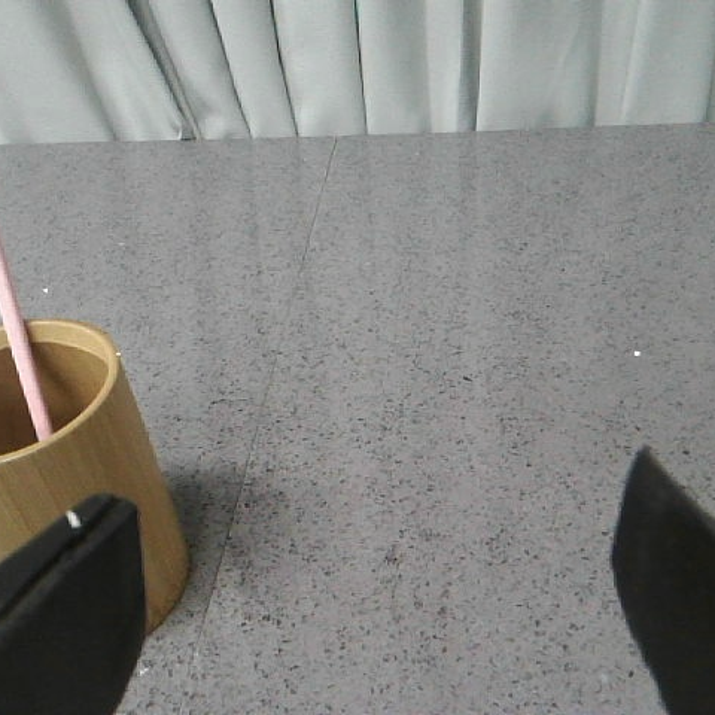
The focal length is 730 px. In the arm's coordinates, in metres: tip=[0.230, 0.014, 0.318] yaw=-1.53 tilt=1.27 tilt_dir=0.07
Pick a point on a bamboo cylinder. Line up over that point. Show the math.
Bamboo cylinder: at (0, 484)
Spot straight below the gripper: below the image
Gap right in the image ≈ -0.135 m
Gap up in the image ≈ 0.098 m
Image right, in the arm's axes = (cos(yaw), sin(yaw)) = (cos(-1.53), sin(-1.53)) = (0.041, -0.999)
Image up, in the arm's axes = (-sin(yaw), cos(yaw)) = (0.999, 0.041)
Move = gap right · image right + gap up · image up = -0.135 · (0.041, -0.999) + 0.098 · (0.999, 0.041) = (0.092, 0.139) m
Target = tip + move = (0.230, 0.014) + (0.092, 0.139) = (0.322, 0.153) m
Distance to move = √(0.092² + 0.139²) = 0.167 m
Lined up to begin with (within 0.02 m)? 0.167 ≥ 0.02, so no
